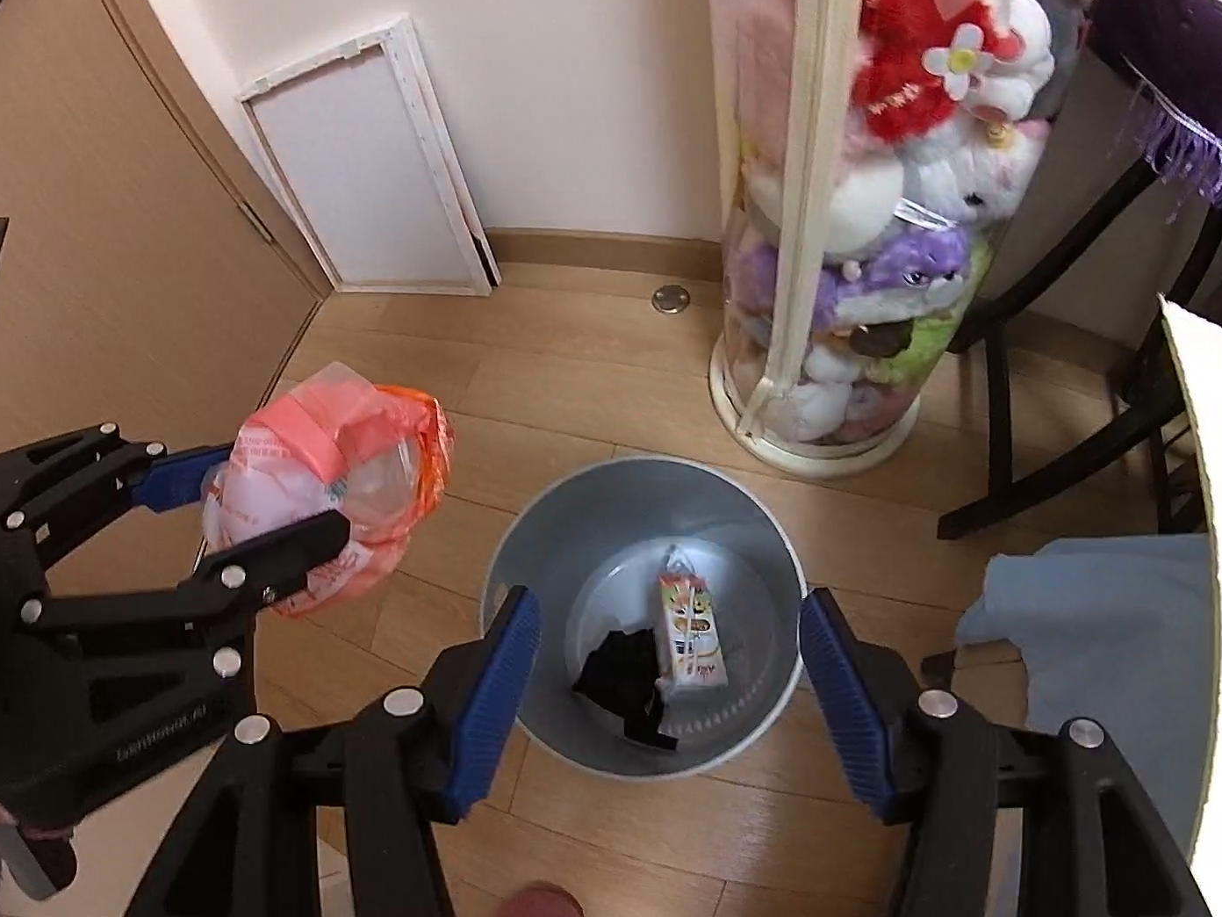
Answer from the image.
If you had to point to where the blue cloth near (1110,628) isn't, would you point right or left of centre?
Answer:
Left.
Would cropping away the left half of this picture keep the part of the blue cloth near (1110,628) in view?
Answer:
Yes.
